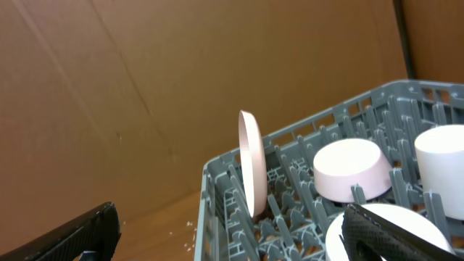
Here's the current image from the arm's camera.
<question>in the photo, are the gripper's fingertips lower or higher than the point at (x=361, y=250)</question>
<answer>Higher.</answer>
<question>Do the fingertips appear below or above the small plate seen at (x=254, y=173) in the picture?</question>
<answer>Below.</answer>
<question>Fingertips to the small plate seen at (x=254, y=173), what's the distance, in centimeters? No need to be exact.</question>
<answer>23 cm.</answer>
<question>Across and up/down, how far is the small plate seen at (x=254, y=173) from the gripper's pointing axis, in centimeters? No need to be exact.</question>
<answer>3 cm right and 12 cm down.</answer>
